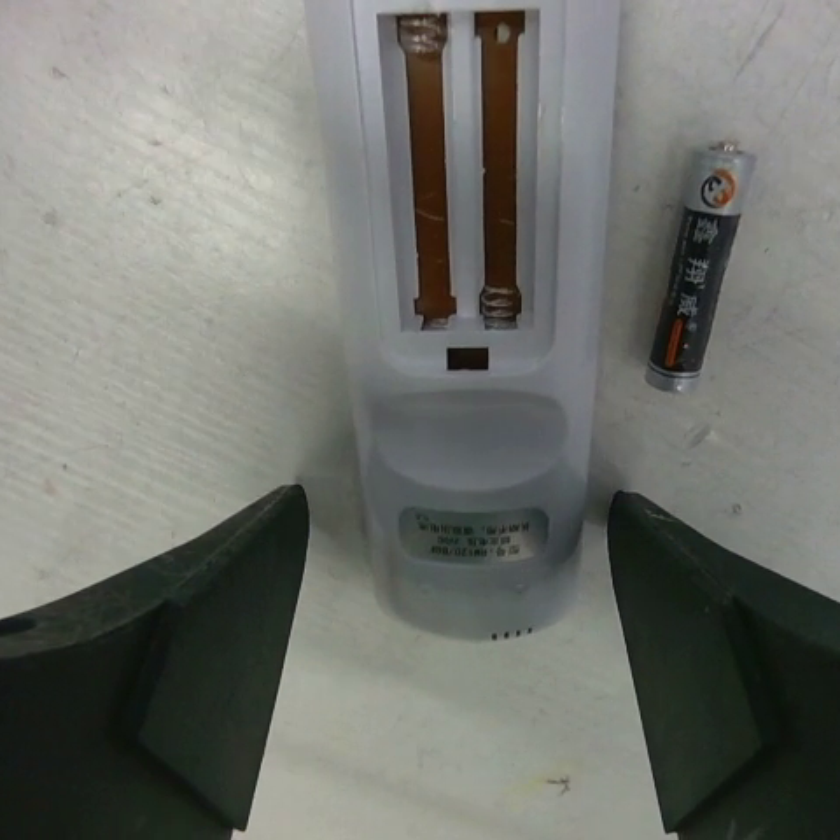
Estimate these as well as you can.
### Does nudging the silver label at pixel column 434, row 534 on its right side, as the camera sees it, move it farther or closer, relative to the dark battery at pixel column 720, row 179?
farther

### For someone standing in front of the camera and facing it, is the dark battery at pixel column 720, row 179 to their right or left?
left

